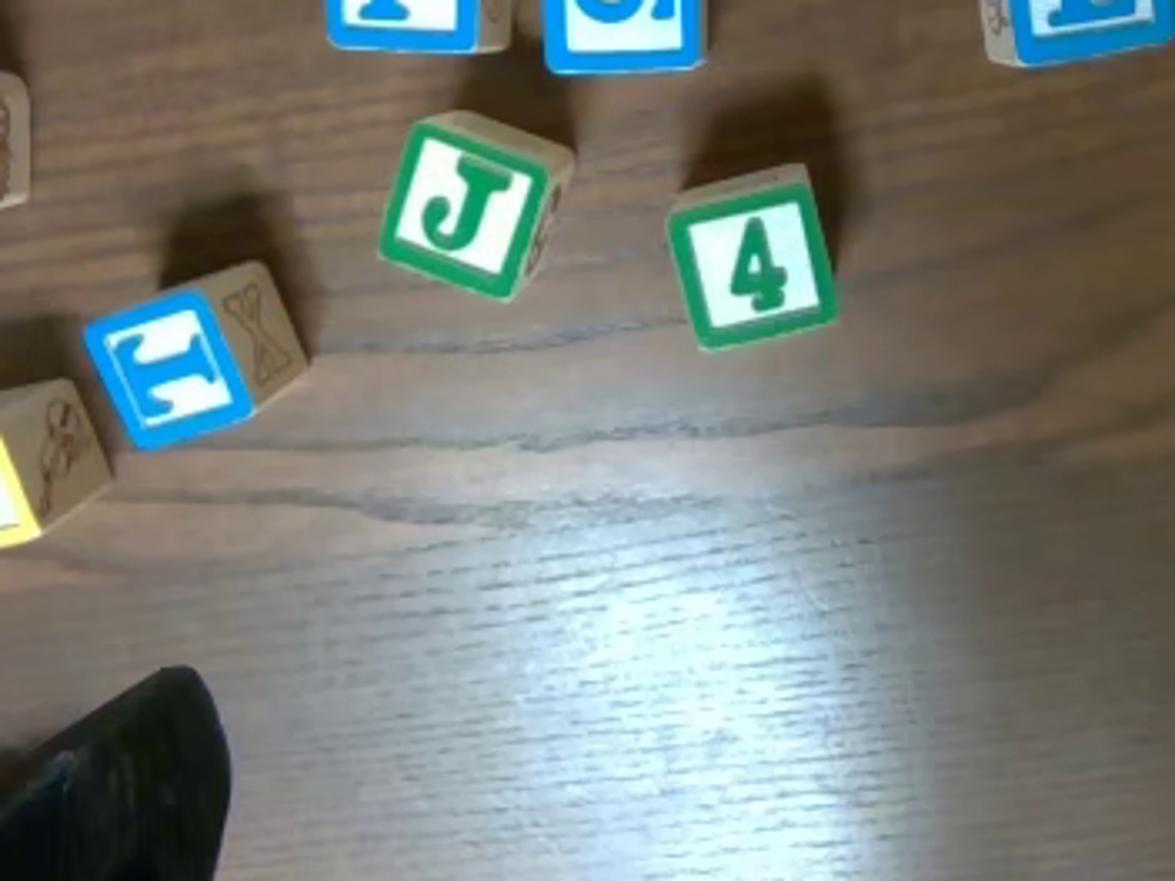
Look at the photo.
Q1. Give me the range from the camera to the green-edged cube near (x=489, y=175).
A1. 22 centimeters

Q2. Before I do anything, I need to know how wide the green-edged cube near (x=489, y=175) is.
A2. 3 centimeters

